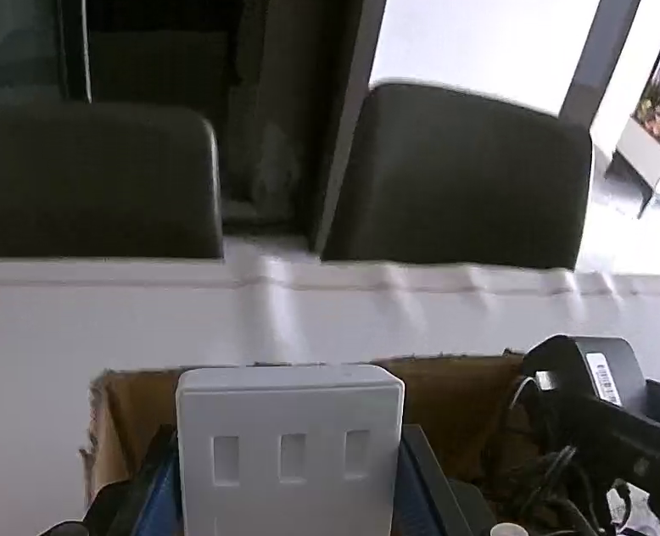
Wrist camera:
**Does the open brown cardboard box at <125, 416> fall at a range of less than 20 centimetres from the camera?**
no

**Between the open brown cardboard box at <125, 416> and point <234, 190>, how far is it in cm? Answer in a sentence.**
Going straight from point <234, 190> to the open brown cardboard box at <125, 416> covers 155.7 centimetres.

**I'd like the distance from the camera to the white rectangular plastic charger block at <289, 502>. Use cm. Answer in a sentence.**
From the look of it, the white rectangular plastic charger block at <289, 502> is 10.0 centimetres from the camera.

**What is the distance between the camera and the black power adapter at <602, 370> in cm? Answer in a sentence.**
From the look of it, the black power adapter at <602, 370> is 15.2 centimetres from the camera.

**Depth reading at point <234, 190> in cm? Answer in a sentence.**
The scene depth at point <234, 190> is 174.1 centimetres.

**Tell me if point <482, 458> is beyond 17 centimetres from the camera.**
yes

**Point <419, 28> is how far from the camera in cm? Answer in a sentence.**
In this image, the depth of point <419, 28> is roughly 119.8 centimetres.

**Relative to point <87, 108>, how far back does point <461, 47> sit in cm? Answer in a sentence.**
Point <461, 47> is more remote from the camera than point <87, 108> by 76.9 centimetres.

